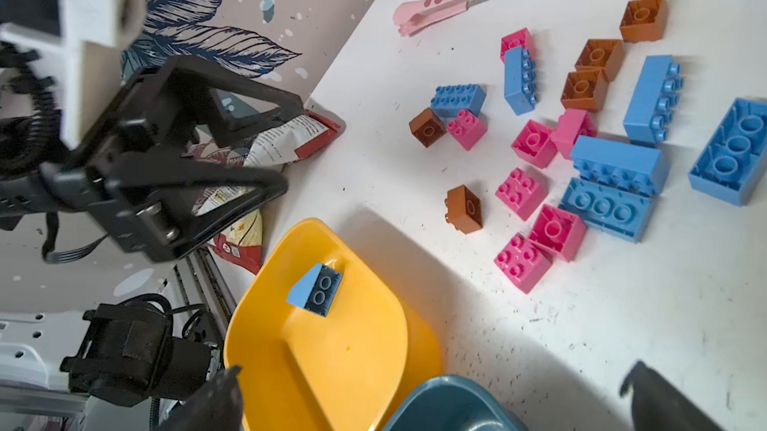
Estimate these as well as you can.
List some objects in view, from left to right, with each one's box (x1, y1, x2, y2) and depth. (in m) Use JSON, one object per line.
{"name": "brown toy brick", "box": [410, 108, 446, 148], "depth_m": 0.463}
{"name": "blue toy brick", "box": [430, 85, 485, 123], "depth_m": 0.466}
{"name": "brown toy brick", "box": [445, 185, 483, 233], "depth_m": 0.358}
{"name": "pink toy brick", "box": [448, 109, 487, 151], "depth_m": 0.426}
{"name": "pink toy brick", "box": [495, 233, 551, 294], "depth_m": 0.312}
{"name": "pink toy brick", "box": [496, 168, 547, 221], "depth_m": 0.345}
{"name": "blue toy brick", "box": [505, 47, 538, 115], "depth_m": 0.390}
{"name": "pink toy brick", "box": [512, 120, 557, 169], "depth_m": 0.357}
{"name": "pink toy brick", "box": [529, 204, 587, 262], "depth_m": 0.316}
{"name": "pink toy brick", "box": [551, 109, 597, 160], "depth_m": 0.331}
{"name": "blue toy brick", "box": [560, 178, 653, 243], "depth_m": 0.296}
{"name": "brown toy brick", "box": [561, 69, 608, 111], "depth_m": 0.354}
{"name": "blue toy brick", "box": [572, 136, 670, 196], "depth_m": 0.277}
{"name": "brown toy brick", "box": [575, 39, 624, 82], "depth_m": 0.368}
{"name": "blue toy brick", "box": [623, 56, 683, 147], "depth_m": 0.296}

